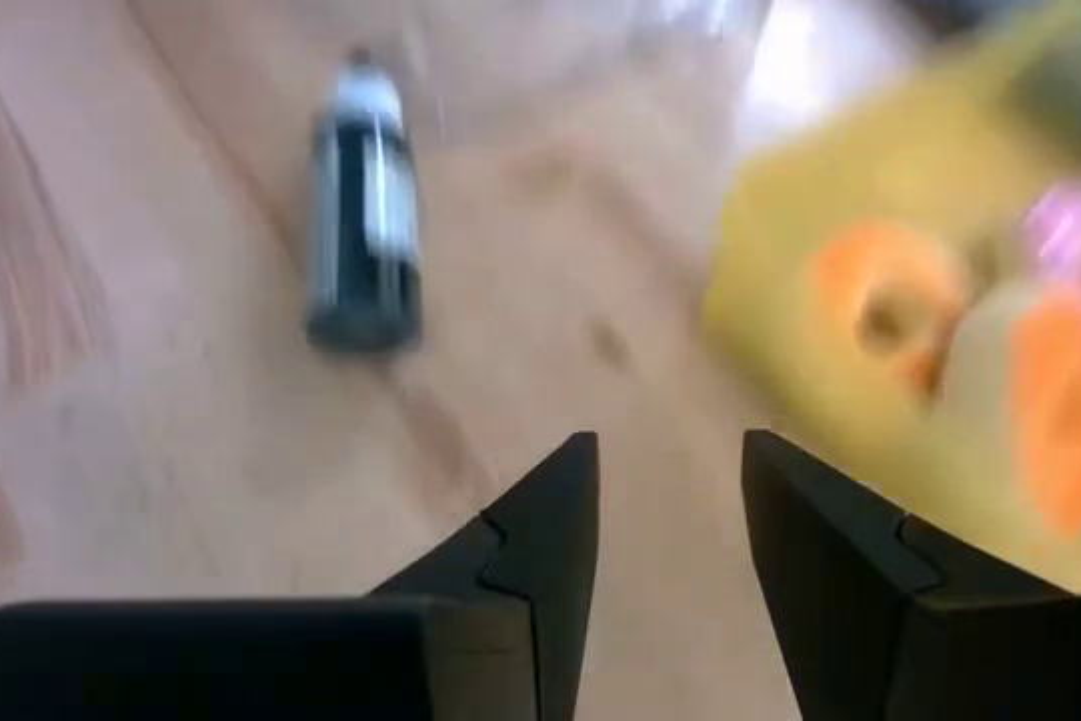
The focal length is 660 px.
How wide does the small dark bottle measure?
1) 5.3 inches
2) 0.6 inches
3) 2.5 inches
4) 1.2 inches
4
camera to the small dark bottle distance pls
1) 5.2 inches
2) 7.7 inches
2
